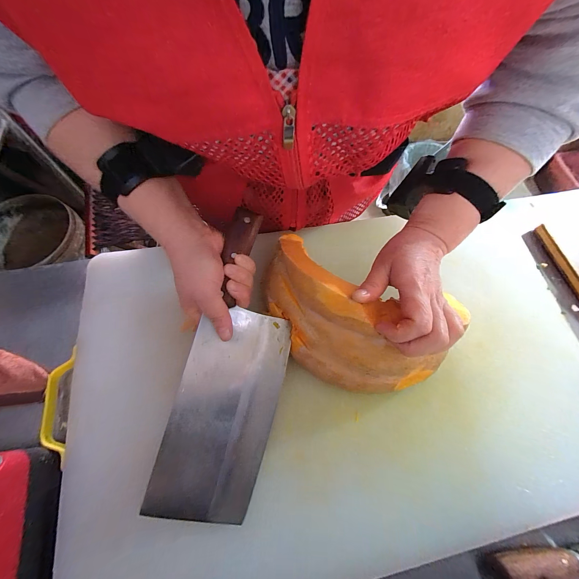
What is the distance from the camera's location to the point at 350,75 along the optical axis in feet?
0.509

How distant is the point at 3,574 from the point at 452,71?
0.487 m

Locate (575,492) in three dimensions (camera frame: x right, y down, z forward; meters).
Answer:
(0.316, 0.224, 0.289)

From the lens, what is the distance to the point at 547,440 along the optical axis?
30.8 centimetres

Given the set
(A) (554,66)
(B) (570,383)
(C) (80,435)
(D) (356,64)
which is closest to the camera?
(D) (356,64)

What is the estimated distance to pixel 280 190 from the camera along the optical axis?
33.7 cm

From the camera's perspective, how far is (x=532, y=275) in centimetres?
39.0

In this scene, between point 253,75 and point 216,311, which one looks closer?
point 253,75

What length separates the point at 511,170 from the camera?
0.237 meters

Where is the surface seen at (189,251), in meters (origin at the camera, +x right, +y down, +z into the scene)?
(-0.096, -0.037, 0.253)

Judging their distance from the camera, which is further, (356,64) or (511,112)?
(511,112)

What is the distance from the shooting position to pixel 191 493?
0.253 metres

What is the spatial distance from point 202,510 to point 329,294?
0.791 ft

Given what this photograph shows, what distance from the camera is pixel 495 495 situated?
282 mm

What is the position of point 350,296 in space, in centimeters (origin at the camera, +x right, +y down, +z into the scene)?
(5.6, 0.6, 24.3)

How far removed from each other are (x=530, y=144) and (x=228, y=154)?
0.260 meters

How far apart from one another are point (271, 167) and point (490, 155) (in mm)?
198

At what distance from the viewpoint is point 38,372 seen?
313 mm

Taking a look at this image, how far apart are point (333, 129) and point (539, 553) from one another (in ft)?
1.493

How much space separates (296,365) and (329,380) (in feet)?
0.145

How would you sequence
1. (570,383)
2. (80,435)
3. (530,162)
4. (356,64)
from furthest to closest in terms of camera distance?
(570,383) > (80,435) > (530,162) > (356,64)

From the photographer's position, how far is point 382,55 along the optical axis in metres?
0.145
